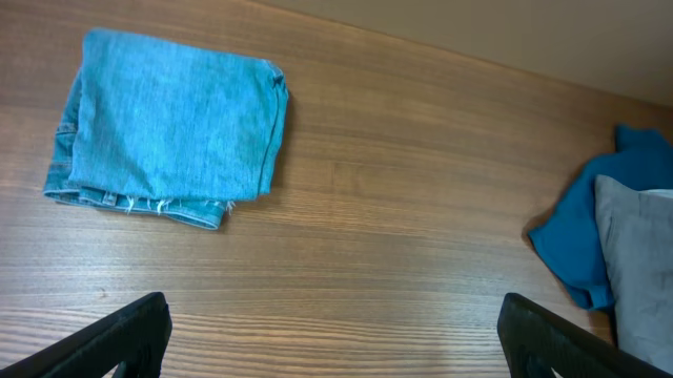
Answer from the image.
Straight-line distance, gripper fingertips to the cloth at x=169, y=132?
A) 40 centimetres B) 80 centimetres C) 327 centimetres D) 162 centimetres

A

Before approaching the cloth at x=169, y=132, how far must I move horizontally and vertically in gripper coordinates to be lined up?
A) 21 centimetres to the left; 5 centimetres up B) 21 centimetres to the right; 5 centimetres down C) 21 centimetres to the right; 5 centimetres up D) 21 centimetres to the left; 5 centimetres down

D

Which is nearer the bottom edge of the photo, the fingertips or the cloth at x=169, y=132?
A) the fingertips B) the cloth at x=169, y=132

A

